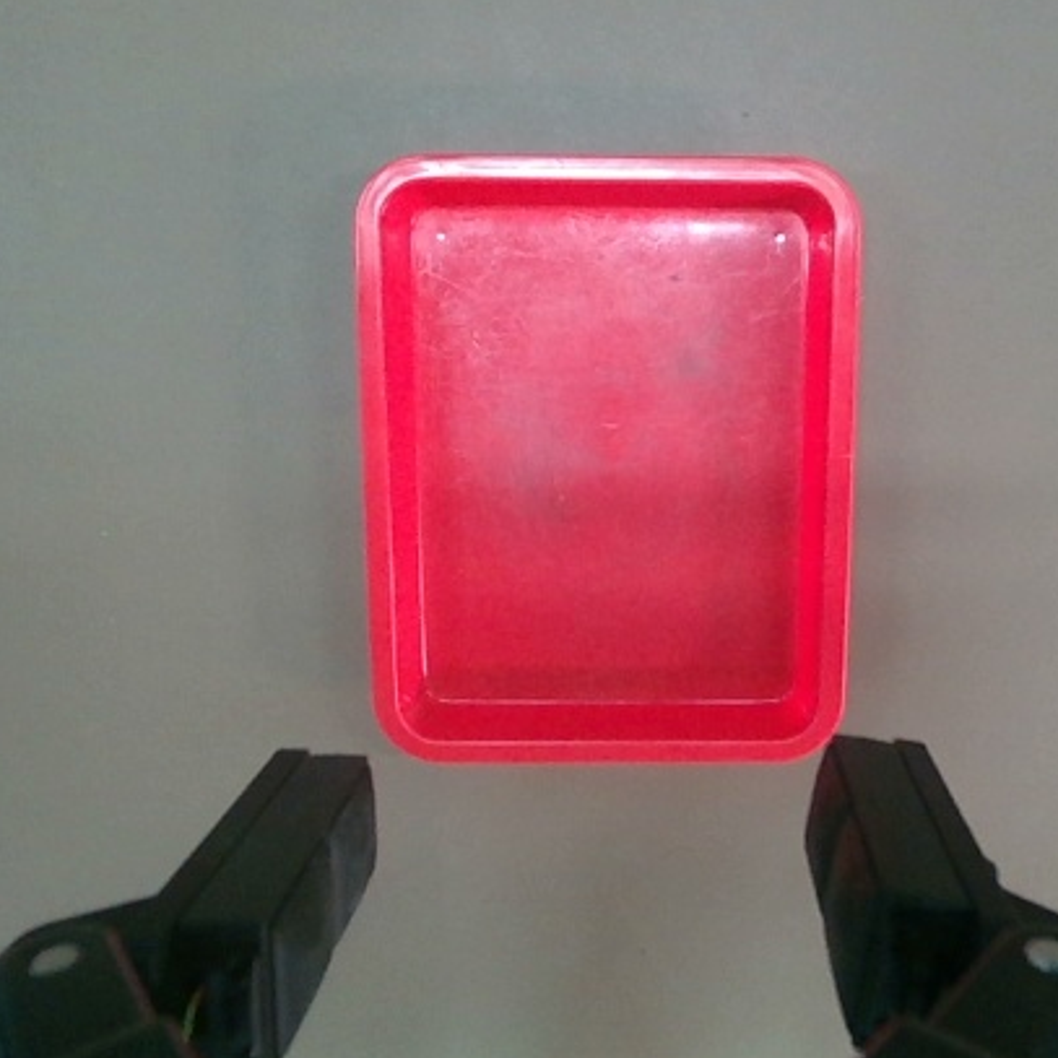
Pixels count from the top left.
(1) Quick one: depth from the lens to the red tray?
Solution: Around 564 mm
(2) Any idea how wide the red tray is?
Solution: Around 264 mm
